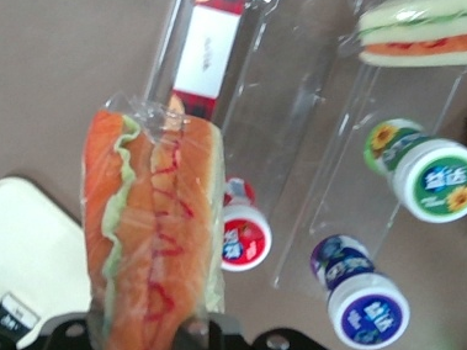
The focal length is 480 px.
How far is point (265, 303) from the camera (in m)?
0.608
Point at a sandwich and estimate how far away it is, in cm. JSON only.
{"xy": [153, 176], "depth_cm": 12.4}
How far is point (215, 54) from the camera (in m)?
0.411
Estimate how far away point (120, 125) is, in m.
0.138
